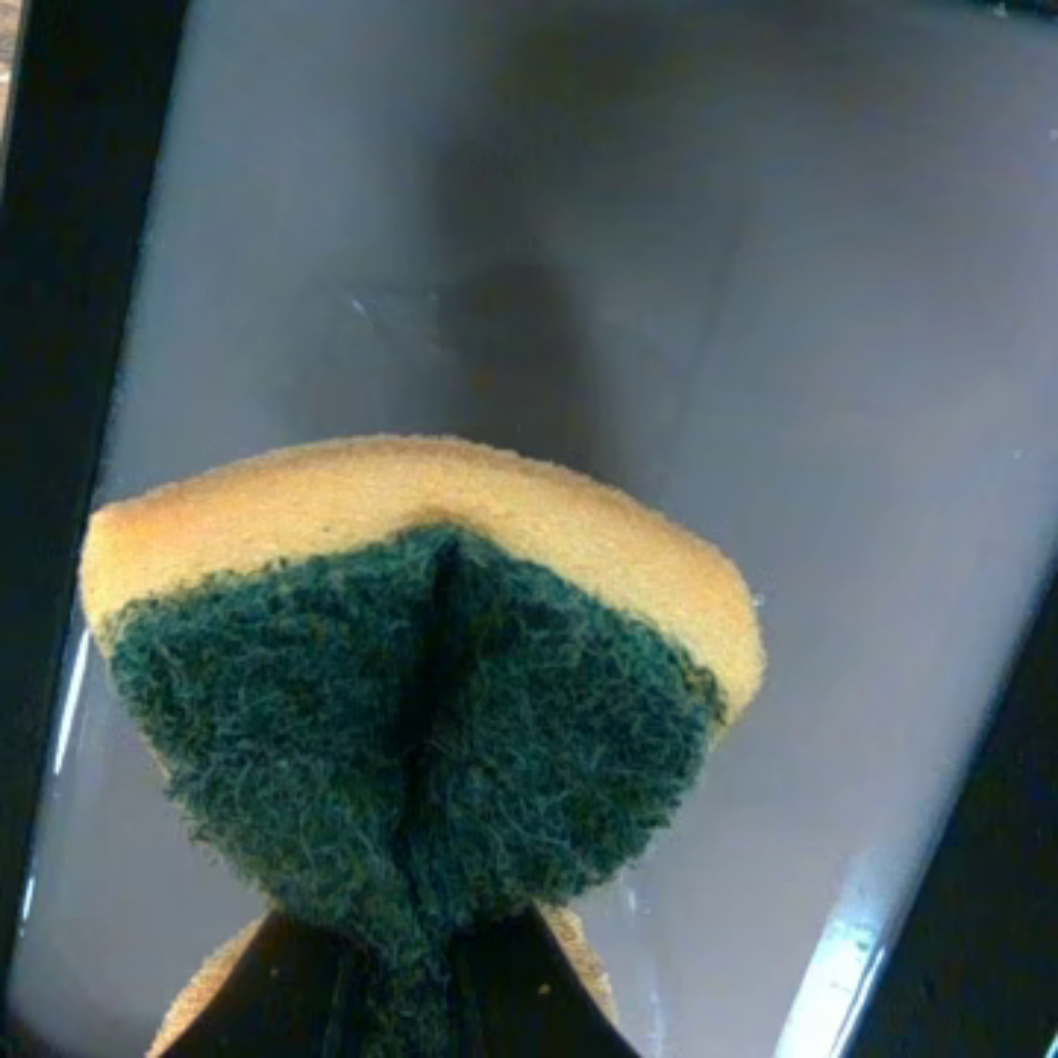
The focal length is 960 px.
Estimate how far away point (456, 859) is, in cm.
7.6
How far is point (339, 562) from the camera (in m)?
0.08
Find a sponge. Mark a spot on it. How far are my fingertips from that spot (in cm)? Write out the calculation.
Where the fingertips would meet: pixel (399, 868), depth: about 9.5 cm
Sponge: pixel (436, 650), depth: about 7.9 cm
Ahead = object depth - fingertip depth = 7.9 - 9.5 = -1.6 cm
Right of the fingertips: about 0.3 cm
Down from the fingertips: about -2.4 cm
Distance = sqrt(ahead^2 + right^2 + down^2) = sqrt((-1.6)^2 + 0.3^2 + (-2.4)^2) = 2.9 cm
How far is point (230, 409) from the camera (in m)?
0.18
